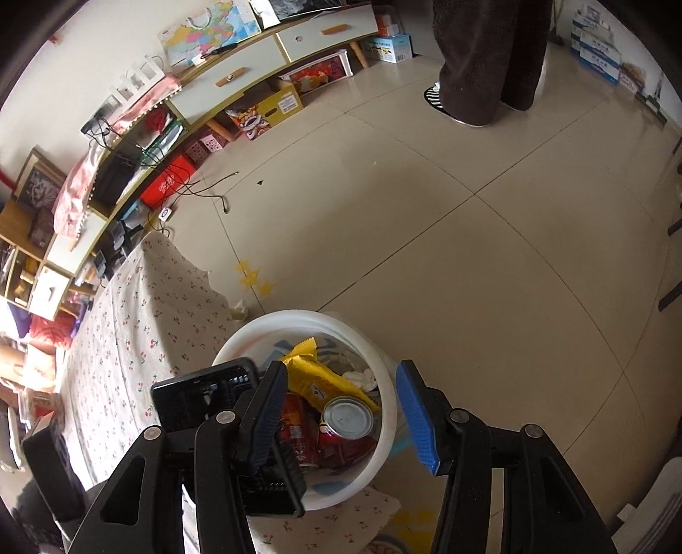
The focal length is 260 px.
the point at (237, 435) camera range (millimetres): 70
depth reading for the point at (173, 391) (millimetres): 157
the point at (351, 257) depth value (millimetres): 585
depth at the point at (130, 293) (millimetres): 312
depth of the point at (230, 167) (millimetres): 855
depth to the point at (256, 270) (millimetres): 646
the point at (305, 312) z distance from camera (millimetres): 234
